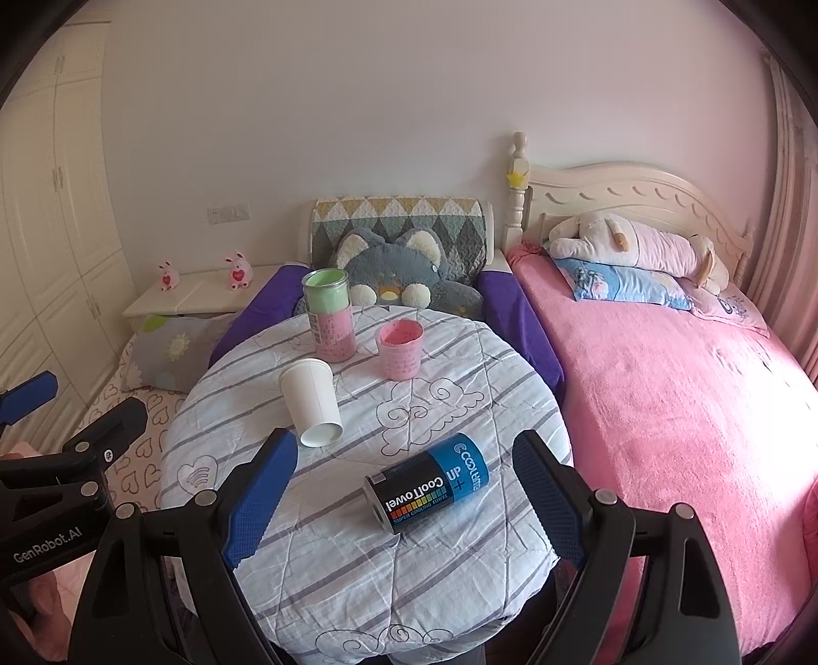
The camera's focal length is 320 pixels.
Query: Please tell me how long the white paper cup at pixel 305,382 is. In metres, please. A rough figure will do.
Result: Best guess, 0.11 metres.
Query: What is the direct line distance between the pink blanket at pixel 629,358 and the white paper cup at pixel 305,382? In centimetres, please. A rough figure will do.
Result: My estimate is 81 centimetres.
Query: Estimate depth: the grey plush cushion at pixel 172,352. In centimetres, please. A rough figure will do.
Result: Around 100 centimetres.
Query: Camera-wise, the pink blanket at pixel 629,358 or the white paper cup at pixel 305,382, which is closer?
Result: The white paper cup, it seems.
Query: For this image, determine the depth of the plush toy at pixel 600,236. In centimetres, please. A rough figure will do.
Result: Roughly 97 centimetres.
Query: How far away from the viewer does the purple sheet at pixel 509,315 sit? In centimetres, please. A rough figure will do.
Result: It's 86 centimetres away.
